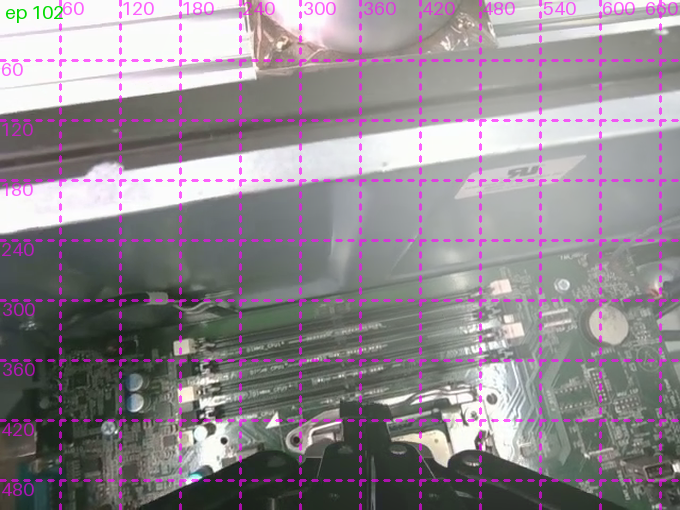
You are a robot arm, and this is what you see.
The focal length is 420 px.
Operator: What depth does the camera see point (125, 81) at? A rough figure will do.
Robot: 27 centimetres or so.
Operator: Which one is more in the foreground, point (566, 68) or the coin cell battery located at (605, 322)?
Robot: Point (566, 68) is nearer the lens.
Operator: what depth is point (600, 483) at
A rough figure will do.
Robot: I'd say 20 centimetres.
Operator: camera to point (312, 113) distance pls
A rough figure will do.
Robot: I'd say 7 centimetres.
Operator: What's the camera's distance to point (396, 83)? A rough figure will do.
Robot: About 7 centimetres.
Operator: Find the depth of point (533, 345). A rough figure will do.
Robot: 21 centimetres from the camera.
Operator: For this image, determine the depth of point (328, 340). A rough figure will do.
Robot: That's 21 centimetres.
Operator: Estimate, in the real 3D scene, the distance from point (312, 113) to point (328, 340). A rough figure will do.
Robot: Best guess: 15 centimetres.
